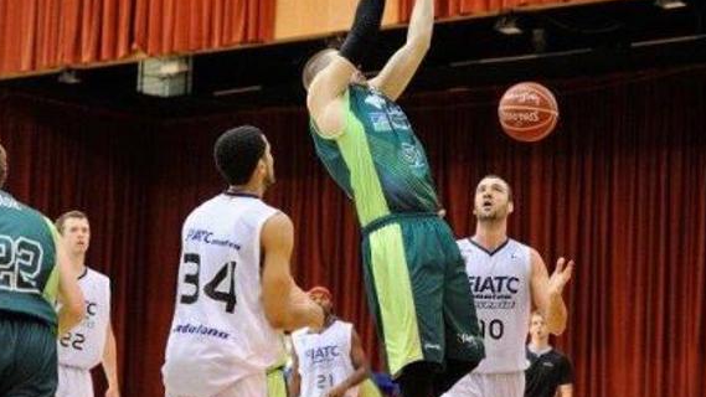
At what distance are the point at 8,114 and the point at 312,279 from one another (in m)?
4.85

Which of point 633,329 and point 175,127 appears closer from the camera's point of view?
point 633,329

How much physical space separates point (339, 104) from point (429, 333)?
1.17 m

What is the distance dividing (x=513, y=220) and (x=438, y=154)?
158 cm

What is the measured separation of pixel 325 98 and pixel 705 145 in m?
14.1

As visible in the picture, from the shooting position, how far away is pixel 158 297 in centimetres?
2651

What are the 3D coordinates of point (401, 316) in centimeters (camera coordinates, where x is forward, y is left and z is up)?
(810, -22, -55)

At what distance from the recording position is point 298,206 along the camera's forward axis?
1009 inches

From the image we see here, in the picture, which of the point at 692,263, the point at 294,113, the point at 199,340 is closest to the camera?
the point at 199,340

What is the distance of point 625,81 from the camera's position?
22487 millimetres

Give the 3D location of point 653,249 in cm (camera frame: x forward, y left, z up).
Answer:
(2193, -376, -65)

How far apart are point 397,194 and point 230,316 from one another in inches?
43.5

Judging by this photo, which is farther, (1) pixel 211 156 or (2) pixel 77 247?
(1) pixel 211 156

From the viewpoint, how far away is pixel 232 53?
25.2 m

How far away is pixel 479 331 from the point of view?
8.50m

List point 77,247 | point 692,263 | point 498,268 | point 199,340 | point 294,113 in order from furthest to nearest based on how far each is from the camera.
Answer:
point 294,113 → point 692,263 → point 77,247 → point 498,268 → point 199,340

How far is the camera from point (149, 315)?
2643cm

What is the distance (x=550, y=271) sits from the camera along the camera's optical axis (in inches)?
902

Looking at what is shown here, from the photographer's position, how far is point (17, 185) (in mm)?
24263

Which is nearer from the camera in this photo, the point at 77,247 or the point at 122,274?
the point at 77,247

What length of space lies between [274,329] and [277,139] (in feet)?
59.7

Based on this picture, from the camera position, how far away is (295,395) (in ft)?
53.9

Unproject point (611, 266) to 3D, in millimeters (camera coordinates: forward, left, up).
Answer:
(22415, -3302, -866)
